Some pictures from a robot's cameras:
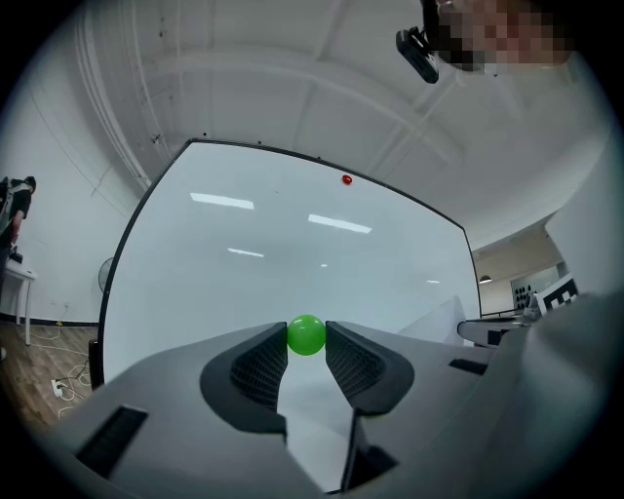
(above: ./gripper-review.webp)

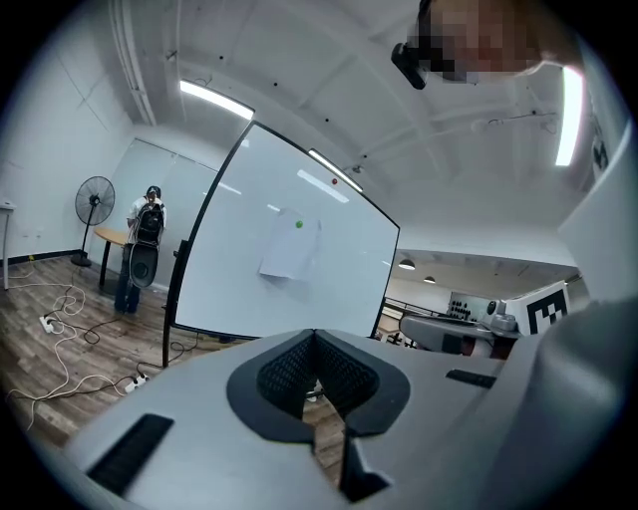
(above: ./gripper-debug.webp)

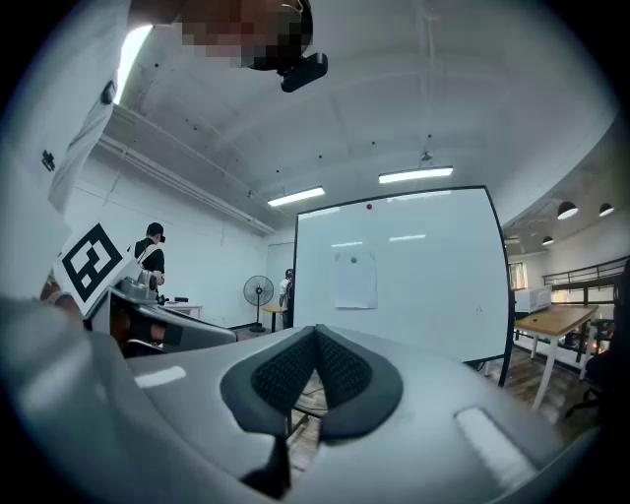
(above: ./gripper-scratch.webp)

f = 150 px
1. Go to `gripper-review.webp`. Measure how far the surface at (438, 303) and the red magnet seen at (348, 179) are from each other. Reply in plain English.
Measured point to point, the surface at (438, 303) and the red magnet seen at (348, 179) are 41.5 cm apart.
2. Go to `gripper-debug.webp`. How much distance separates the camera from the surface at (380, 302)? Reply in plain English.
The distance from the camera to the surface at (380, 302) comes out to 100.3 cm.
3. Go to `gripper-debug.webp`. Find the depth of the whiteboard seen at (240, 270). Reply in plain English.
The z-distance from the camera to the whiteboard seen at (240, 270) is 51.6 cm.
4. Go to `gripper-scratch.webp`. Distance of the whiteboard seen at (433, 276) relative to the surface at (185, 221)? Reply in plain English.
The actual distance between the surface at (185, 221) and the whiteboard seen at (433, 276) is close to 365.2 cm.
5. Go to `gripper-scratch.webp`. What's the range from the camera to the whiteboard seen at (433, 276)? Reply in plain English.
The whiteboard seen at (433, 276) has a depth from the camera of 56.2 cm.
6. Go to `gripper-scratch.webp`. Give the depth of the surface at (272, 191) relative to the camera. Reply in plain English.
The camera is separated from the surface at (272, 191) by 375.7 cm.
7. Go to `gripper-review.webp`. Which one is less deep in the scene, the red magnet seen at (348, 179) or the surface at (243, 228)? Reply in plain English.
Of the red magnet seen at (348, 179) and the surface at (243, 228), the shallower in depth is the surface at (243, 228).
